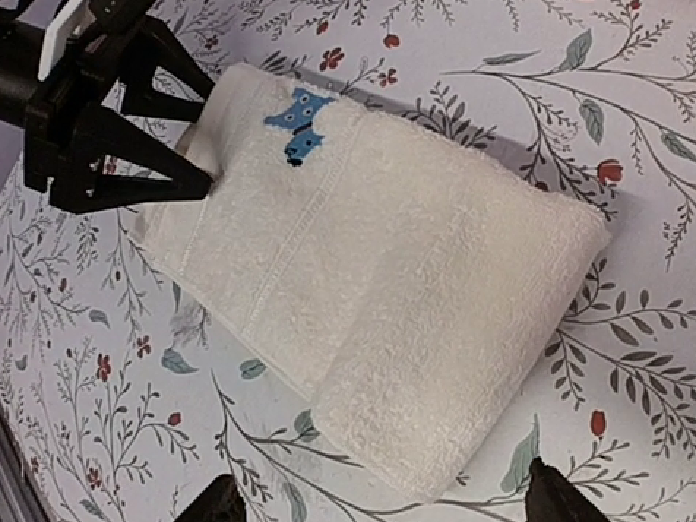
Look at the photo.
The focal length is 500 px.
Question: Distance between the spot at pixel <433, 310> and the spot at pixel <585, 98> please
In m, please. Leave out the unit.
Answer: 0.119

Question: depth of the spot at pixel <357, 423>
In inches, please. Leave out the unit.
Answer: 7.5

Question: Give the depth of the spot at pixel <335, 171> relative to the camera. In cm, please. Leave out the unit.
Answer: 23.3

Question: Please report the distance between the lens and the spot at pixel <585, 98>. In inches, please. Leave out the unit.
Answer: 7.9

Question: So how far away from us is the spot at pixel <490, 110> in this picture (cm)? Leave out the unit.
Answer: 22.1

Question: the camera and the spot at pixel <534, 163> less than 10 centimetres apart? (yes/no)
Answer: No.

